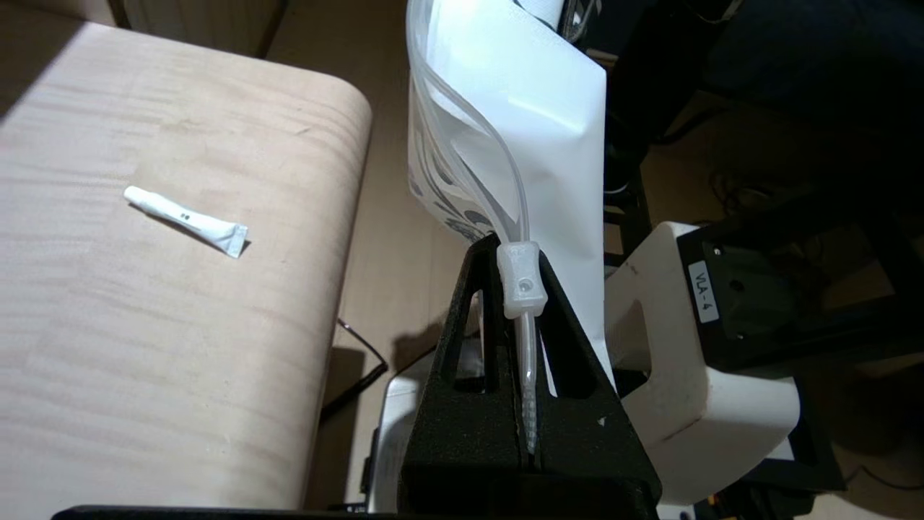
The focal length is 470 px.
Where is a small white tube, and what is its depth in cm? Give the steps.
Location: (222, 233)
Edges: (129, 202), (243, 243)
Size in the image = √((243 − 129)² + (243 − 202)²) = 121 px
Real size ≈ 6.9 cm
Depth = focal length × real size / size in the image = 470 × 6.9 / 121 = 26.8 cm
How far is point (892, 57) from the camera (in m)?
1.21
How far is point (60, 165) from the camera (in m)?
0.28
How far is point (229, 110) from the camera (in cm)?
33.5
